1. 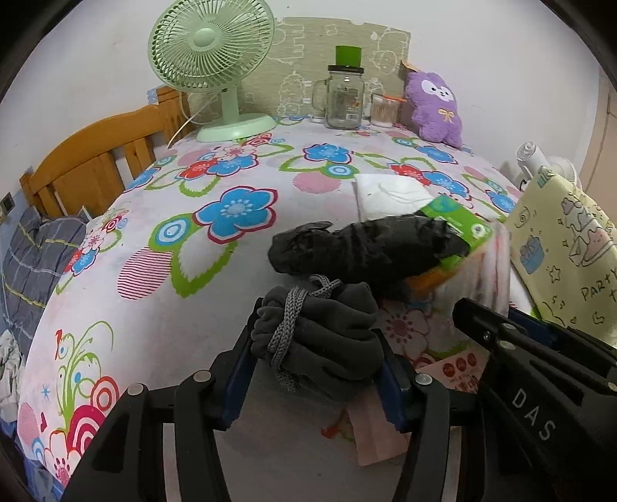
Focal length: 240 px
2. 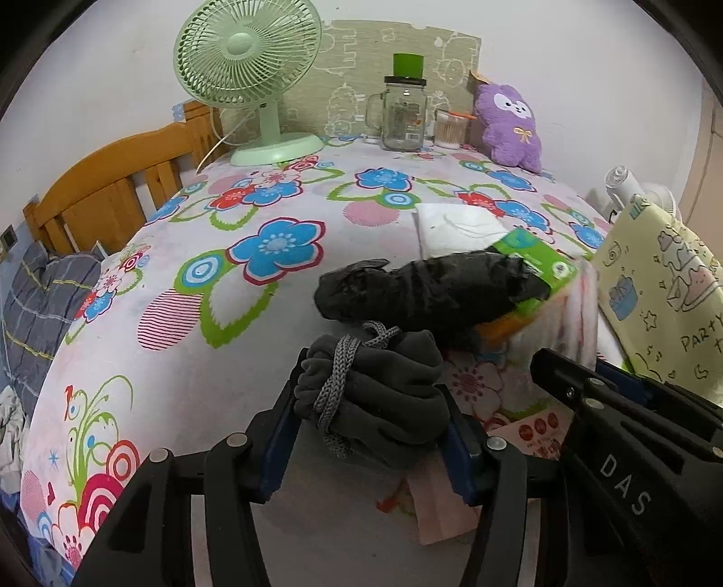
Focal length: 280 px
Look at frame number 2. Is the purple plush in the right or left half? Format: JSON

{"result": "right"}

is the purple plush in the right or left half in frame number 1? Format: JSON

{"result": "right"}

